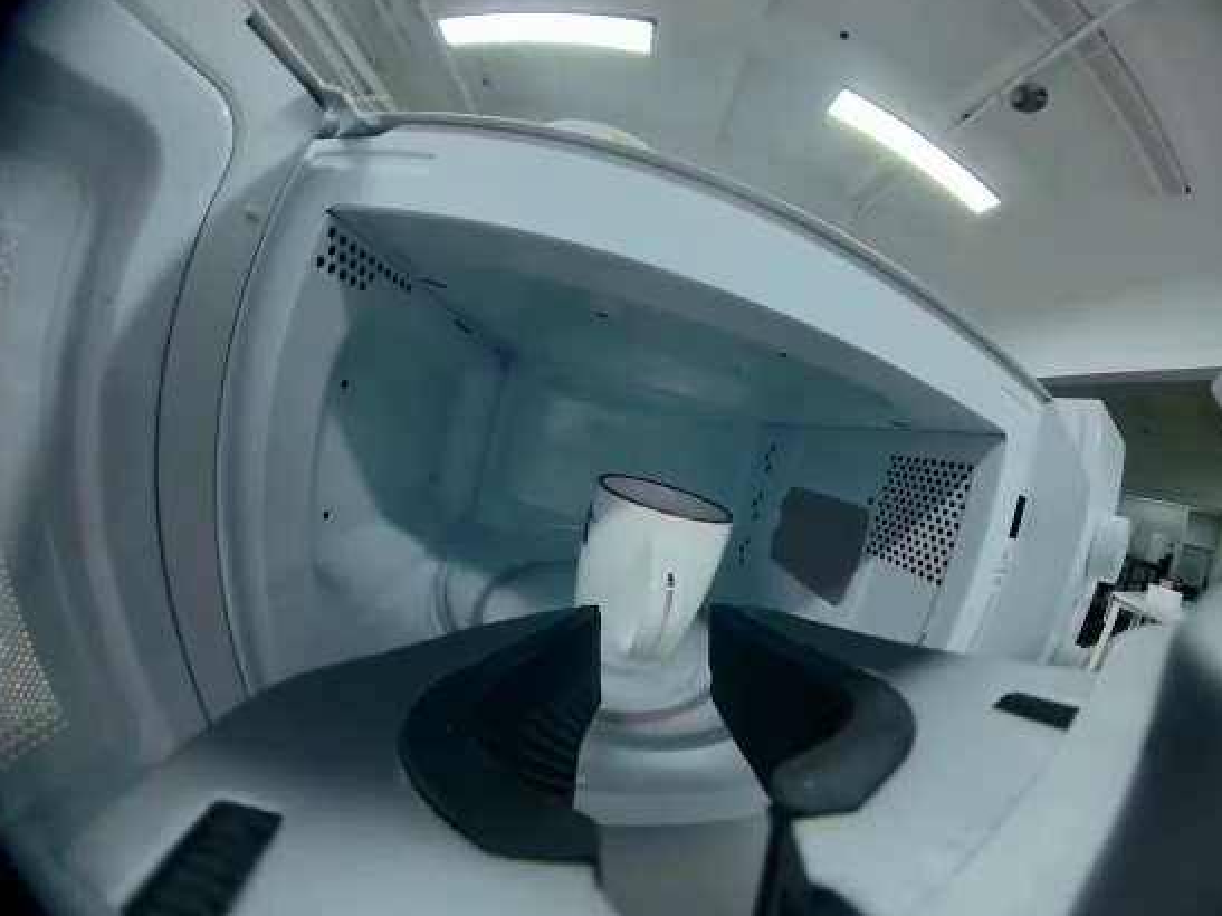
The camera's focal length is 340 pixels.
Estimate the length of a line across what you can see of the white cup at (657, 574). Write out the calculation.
Physical span ≈ 6.6 cm
Endpoints: (580, 555), (710, 588)
Span in the image = √((710 - 580)² + (588 - 555)²) = 134 px
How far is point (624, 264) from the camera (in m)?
0.085
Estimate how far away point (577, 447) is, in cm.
34.2
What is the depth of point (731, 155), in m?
2.645
